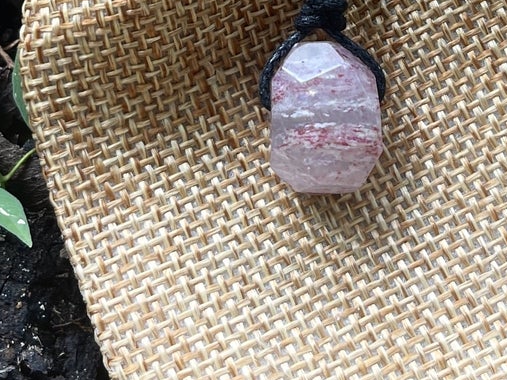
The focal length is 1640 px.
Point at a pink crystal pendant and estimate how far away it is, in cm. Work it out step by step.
Pixel: (323, 121)
Opposite edges: (320, 42), (326, 195)
Apparent size = sqrt((326 - 320)^2 + (195 - 42)^2) = 153 px
Actual size ≈ 2.0 cm
Depth = focal length * actual size / apparent size = 1640 * 2.0 / 153 = 21.4 cm
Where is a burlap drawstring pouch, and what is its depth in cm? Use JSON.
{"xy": [488, 100], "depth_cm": 22.2}
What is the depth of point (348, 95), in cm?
21.2
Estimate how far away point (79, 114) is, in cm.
22.0
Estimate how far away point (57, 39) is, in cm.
21.8
